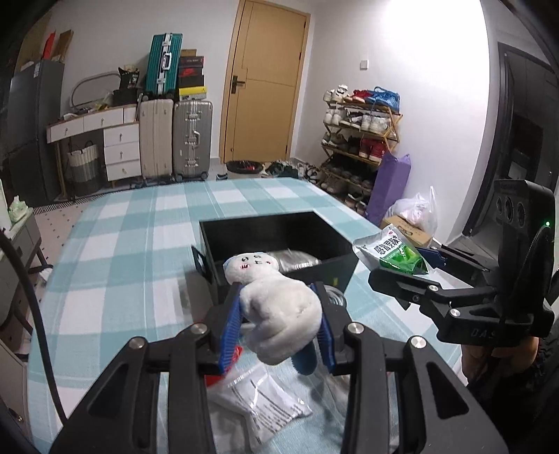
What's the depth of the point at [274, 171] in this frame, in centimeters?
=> 208.8cm.
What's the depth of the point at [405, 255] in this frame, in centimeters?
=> 16.3cm.
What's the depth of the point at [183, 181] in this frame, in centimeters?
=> 177.9cm.
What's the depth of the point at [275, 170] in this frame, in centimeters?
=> 208.8cm.
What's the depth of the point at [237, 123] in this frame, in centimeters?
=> 218.7cm.
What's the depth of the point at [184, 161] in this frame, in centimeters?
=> 170.1cm.
